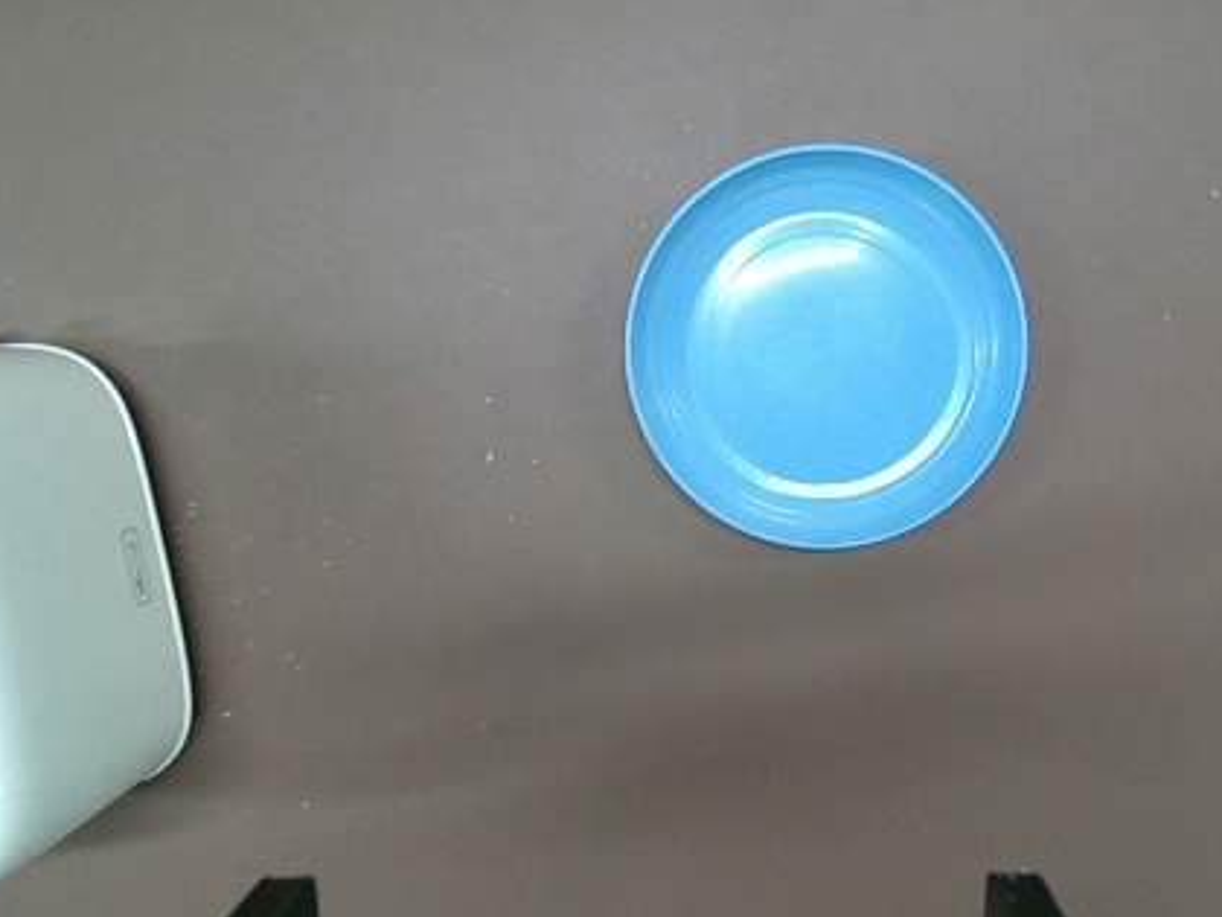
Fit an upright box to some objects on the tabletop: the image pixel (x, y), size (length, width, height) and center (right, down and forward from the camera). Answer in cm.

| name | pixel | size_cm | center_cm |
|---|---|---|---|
| blue plate | [827, 347] | [19.4, 19.2, 1.9] | [10.8, -5.4, 56.1] |

